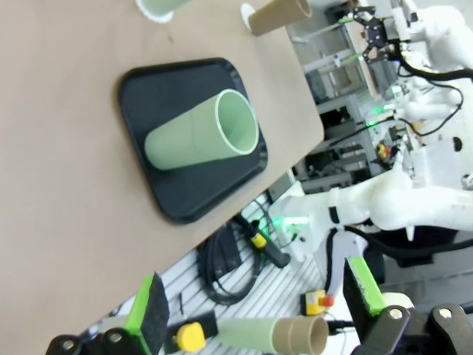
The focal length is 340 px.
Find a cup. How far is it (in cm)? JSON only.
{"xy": [217, 129], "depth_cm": 39.4}
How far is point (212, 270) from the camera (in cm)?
72.5
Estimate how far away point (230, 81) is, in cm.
72.6
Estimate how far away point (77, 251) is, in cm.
37.3
